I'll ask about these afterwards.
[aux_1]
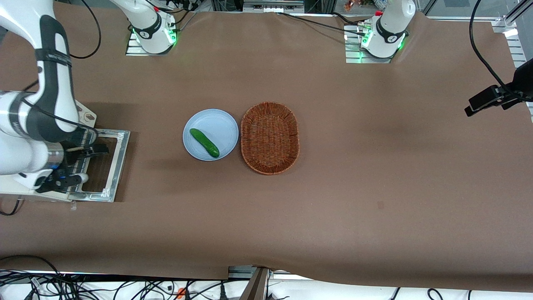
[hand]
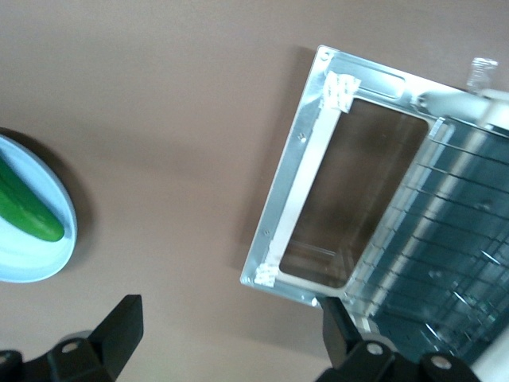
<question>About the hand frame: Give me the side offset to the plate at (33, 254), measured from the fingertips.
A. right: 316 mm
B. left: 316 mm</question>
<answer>B</answer>
